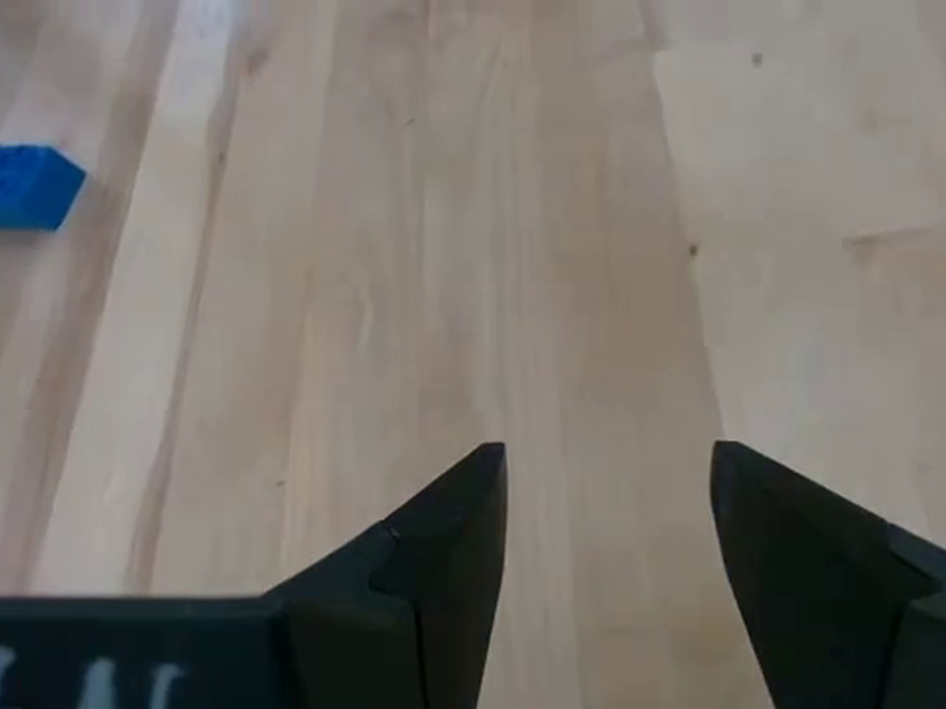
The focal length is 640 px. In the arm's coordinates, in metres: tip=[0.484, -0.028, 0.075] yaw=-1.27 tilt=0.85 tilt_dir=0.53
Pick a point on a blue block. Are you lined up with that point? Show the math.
Blue block: pixel (4, 186)
Where the gripper would land if lowered vertically: (651, 544)
Offset right in the picture ~ -0.262 m
Offset up in the picture ~ 0.156 m
Picture right, in the arm's axes = (cos(yaw), sin(yaw)) = (cos(-1.27), sin(-1.27)) = (0.296, -0.955)
Picture up, in the arm's axes = (-sin(yaw), cos(yaw)) = (0.955, 0.296)
Move = offset right * picture right + offset up * picture up = -0.262 * (0.296, -0.955) + 0.156 * (0.955, 0.296) = (0.071, 0.296) m
New position = tip + move = (0.484, -0.028) + (0.071, 0.296) = (0.555, 0.268) m
Distance to move = sqrt(0.071**2 + 0.296**2) = 0.304 m
Lined up (within 0.02 m)? 0.304 >= 0.02, so no
